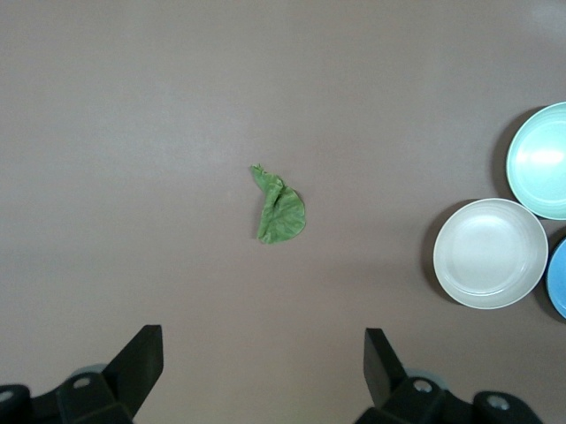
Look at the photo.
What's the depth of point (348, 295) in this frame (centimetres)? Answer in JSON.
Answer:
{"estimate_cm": 63.4}
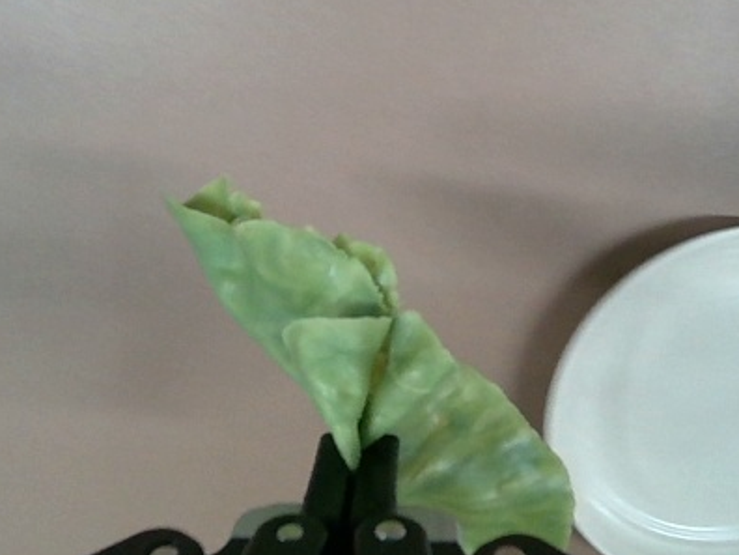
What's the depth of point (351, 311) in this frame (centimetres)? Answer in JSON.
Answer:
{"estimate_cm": 16.1}
